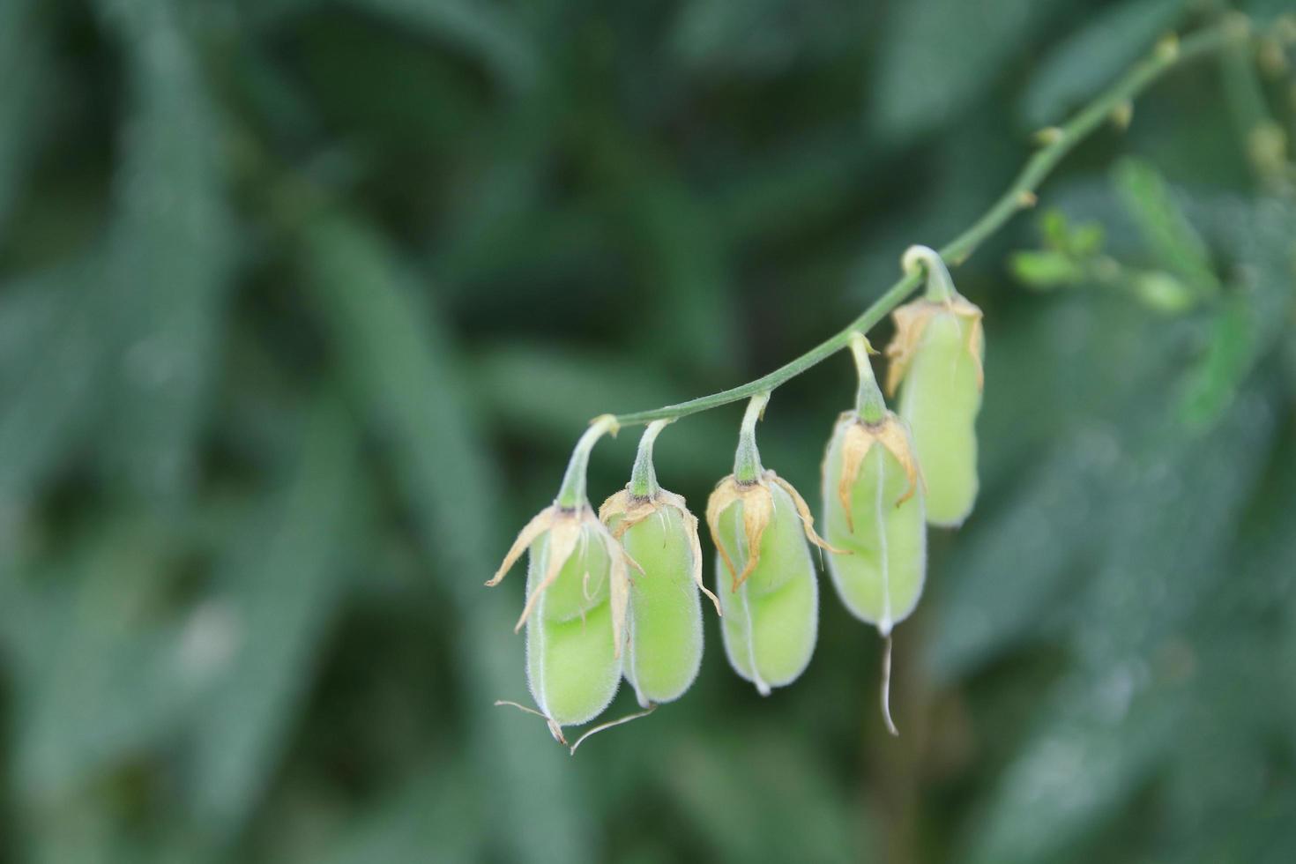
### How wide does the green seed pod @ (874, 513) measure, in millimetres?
10 mm

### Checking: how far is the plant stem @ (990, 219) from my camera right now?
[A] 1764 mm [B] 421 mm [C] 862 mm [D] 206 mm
D

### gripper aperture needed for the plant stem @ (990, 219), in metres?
0.002 m

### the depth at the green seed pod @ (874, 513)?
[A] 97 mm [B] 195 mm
B

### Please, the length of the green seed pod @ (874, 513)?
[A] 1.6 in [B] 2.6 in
A

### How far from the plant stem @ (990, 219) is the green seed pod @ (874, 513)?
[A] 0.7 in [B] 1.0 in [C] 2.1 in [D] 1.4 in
D

